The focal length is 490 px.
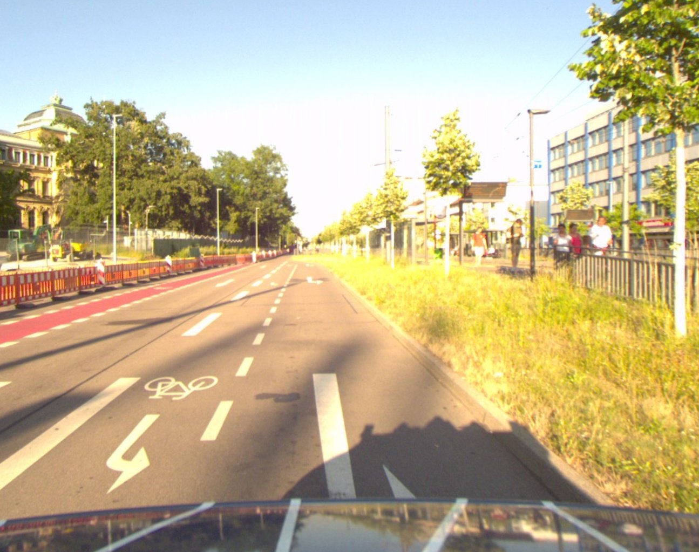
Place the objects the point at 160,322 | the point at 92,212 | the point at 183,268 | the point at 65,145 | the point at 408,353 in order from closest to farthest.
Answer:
the point at 408,353, the point at 160,322, the point at 183,268, the point at 65,145, the point at 92,212

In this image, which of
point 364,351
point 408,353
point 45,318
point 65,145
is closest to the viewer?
point 408,353

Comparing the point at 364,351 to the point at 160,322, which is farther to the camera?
the point at 160,322

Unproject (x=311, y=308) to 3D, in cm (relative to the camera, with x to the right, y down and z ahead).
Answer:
(-110, 86, 1297)

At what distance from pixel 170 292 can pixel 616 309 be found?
51.3 feet

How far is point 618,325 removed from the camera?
26.5 ft

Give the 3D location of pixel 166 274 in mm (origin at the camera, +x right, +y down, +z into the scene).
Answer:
(-11671, -96, 29847)

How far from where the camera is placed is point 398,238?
31965 millimetres

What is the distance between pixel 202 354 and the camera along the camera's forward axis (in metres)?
7.69

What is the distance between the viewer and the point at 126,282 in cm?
2281

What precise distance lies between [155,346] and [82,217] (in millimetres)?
73984

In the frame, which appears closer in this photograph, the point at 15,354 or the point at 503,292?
the point at 15,354

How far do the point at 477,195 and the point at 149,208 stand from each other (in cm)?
5397

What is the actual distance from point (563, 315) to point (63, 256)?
39.1 m

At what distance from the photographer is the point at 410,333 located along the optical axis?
8.43 m

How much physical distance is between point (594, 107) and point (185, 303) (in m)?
12.5

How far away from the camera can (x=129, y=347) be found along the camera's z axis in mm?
8368

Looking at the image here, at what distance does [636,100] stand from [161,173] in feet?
225

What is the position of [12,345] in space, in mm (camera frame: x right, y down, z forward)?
(-6470, 1326, 8791)

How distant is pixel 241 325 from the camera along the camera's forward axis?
10.6 meters

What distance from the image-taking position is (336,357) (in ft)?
24.4

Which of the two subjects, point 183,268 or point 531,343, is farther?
point 183,268

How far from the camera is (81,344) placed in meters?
8.76
